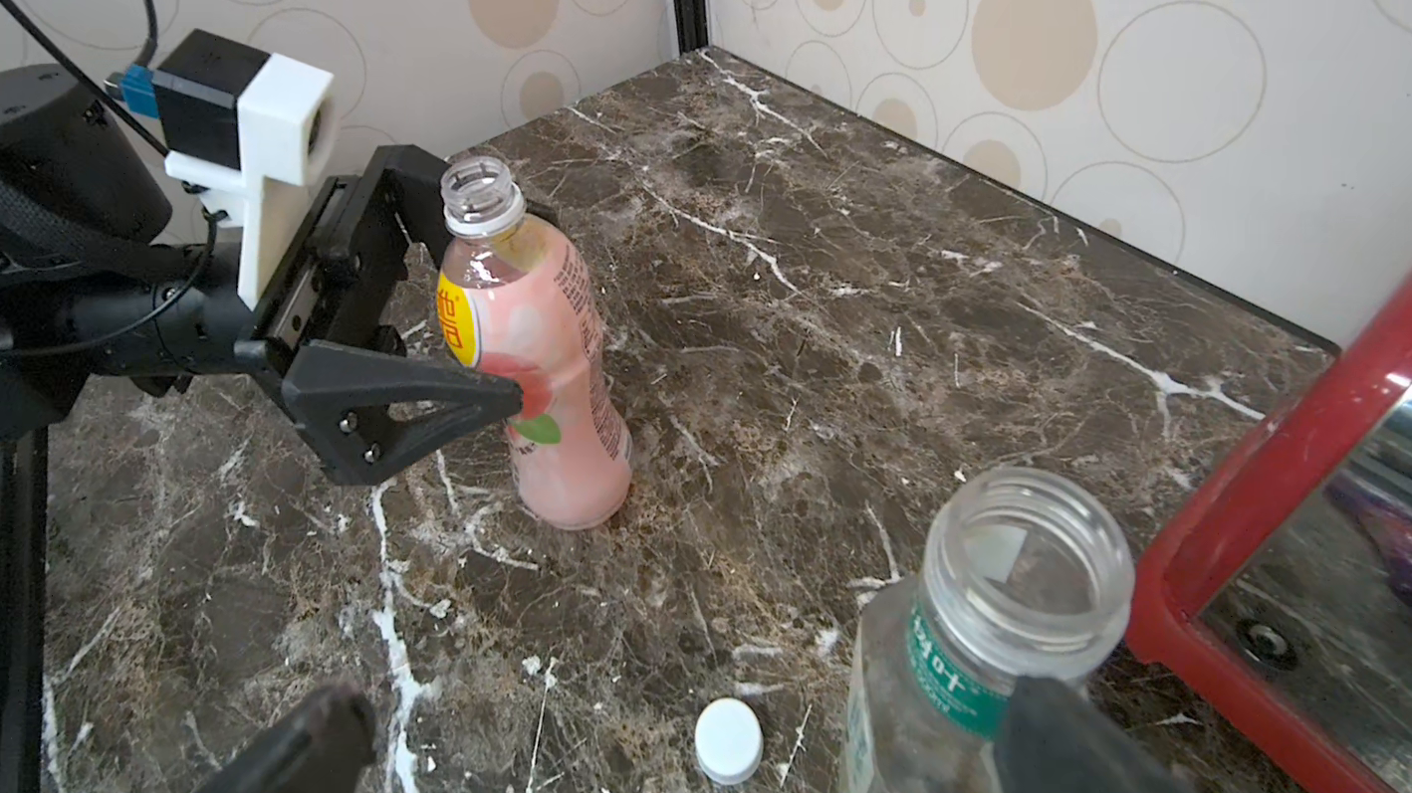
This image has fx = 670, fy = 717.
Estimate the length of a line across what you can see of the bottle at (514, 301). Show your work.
Real size ~ 19.2 cm
Edge pixels: (475, 157), (576, 528)
Apparent size = sqrt((576 - 475)**2 + (528 - 157)**2) = 385 px
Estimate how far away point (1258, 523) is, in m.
0.240
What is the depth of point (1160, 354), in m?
0.429
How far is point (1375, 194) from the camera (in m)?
0.403
